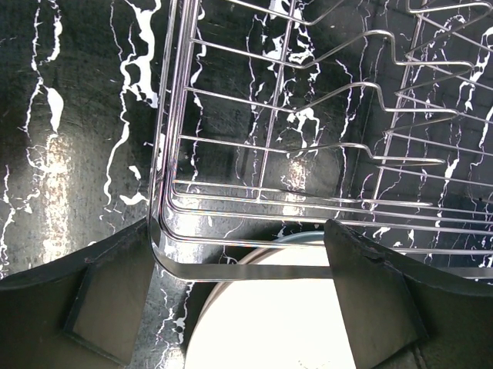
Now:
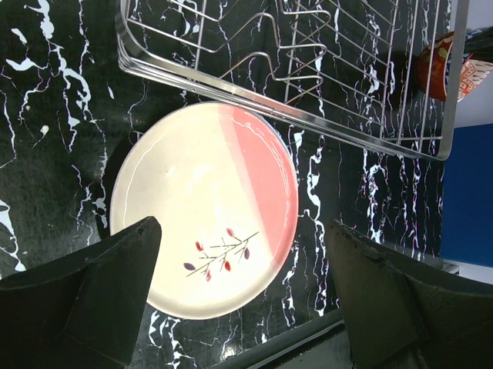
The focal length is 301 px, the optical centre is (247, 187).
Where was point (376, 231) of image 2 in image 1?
hidden
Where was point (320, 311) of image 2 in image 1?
out of view
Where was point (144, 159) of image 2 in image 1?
[229, 299]
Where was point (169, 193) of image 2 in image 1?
[248, 326]
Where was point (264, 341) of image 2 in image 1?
out of view
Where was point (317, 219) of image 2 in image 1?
hidden
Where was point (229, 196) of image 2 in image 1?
[308, 327]
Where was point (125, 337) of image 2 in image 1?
on the gripper
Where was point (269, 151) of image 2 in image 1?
hidden
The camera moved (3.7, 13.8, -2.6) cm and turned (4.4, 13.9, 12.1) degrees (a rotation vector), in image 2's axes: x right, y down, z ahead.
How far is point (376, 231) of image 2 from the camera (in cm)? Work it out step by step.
Match in image 1: hidden, so can't triangulate
Estimated depth ≈ 49.9 cm
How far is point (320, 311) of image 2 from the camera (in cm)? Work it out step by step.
Match in image 1: out of view, so can't triangulate
Estimated depth ≈ 43.2 cm
